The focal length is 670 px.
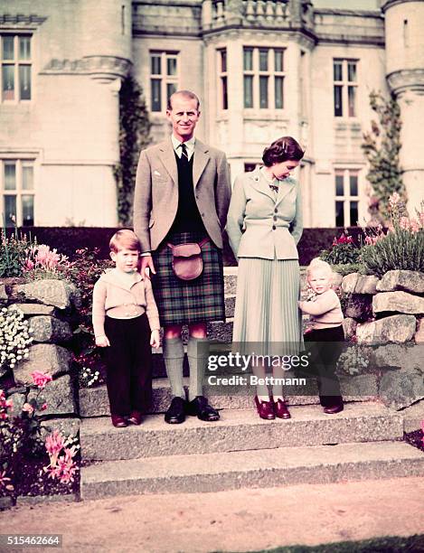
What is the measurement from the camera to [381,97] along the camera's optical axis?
16.4 m

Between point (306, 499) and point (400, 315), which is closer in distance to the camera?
point (306, 499)

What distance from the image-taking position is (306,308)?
4195 mm

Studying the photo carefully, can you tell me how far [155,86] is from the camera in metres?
15.4

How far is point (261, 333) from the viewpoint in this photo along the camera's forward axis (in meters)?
4.12

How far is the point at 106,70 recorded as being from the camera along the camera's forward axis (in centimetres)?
1430

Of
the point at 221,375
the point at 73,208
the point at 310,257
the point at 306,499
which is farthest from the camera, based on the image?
the point at 73,208

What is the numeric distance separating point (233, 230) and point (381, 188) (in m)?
12.6

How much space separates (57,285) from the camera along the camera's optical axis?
14.3ft

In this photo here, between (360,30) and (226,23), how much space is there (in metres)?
3.54

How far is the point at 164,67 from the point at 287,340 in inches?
490

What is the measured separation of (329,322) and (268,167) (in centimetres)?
105

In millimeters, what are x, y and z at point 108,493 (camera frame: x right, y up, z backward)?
(-554, -1158, -3594)

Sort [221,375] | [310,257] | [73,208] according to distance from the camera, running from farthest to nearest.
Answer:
[73,208]
[310,257]
[221,375]

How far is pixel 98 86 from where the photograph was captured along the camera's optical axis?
14.4m

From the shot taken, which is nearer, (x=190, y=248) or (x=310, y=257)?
(x=190, y=248)

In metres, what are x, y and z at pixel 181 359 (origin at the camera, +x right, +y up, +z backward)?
(-0.19, -0.50, -4.11)

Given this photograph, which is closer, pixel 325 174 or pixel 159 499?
pixel 159 499

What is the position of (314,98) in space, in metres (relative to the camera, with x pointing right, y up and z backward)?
(2.41, 4.19, -15.93)

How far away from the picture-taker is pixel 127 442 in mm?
3928

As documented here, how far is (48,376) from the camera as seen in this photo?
12.9ft

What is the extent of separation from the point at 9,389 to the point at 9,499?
75cm

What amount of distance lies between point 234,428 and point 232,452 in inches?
5.5
